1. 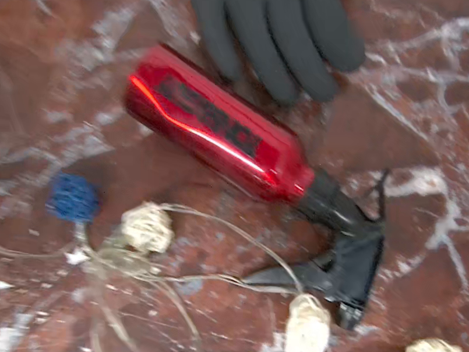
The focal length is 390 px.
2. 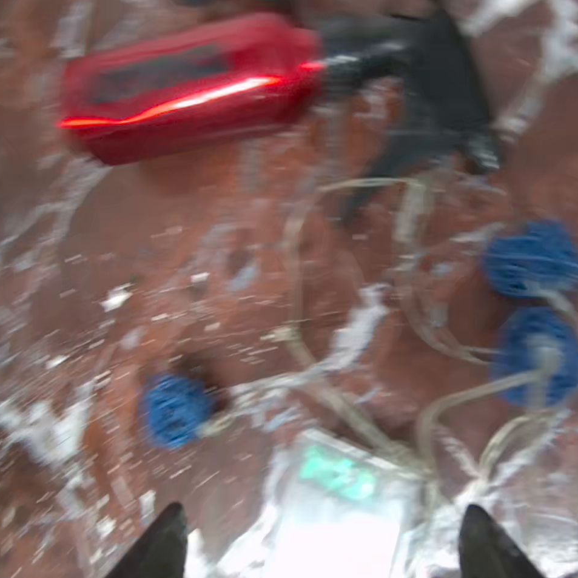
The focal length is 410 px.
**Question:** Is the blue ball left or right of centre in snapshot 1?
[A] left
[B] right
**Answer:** A

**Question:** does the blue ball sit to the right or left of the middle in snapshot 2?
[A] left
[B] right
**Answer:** A

